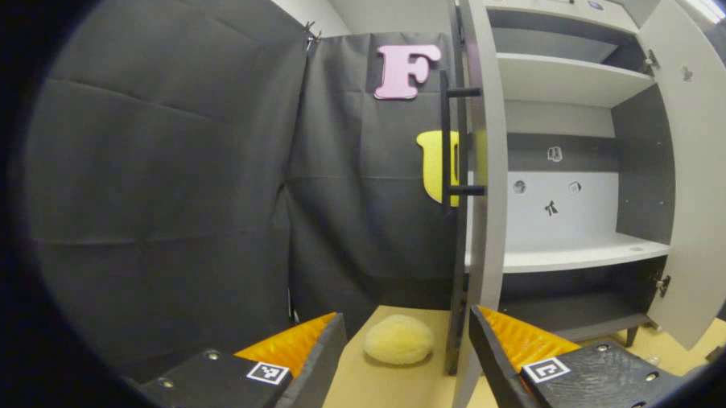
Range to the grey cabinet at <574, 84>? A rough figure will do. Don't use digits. forty-one centimetres
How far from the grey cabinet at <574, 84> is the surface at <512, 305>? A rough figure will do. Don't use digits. sixty-nine centimetres
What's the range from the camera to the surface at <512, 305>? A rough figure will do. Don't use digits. fifty-six centimetres
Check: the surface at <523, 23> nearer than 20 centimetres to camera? no
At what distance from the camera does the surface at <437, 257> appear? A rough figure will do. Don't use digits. ninety-three centimetres
